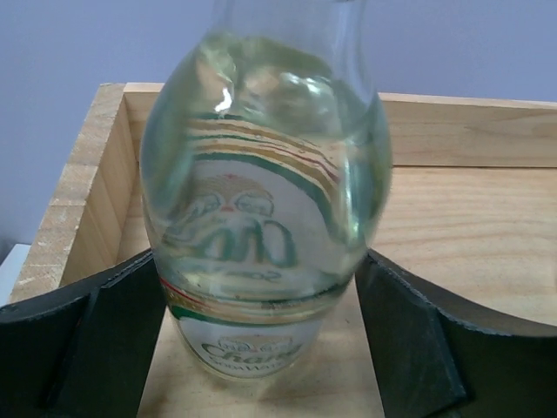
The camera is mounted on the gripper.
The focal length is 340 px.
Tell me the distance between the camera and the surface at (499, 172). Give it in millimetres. 275 millimetres
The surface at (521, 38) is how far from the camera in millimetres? 374 millimetres
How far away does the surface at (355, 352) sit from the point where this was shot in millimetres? 167 millimetres
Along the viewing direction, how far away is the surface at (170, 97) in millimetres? 218 millimetres
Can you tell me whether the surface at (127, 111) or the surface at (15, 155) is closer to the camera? the surface at (127, 111)
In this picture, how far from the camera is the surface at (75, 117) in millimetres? 431 millimetres
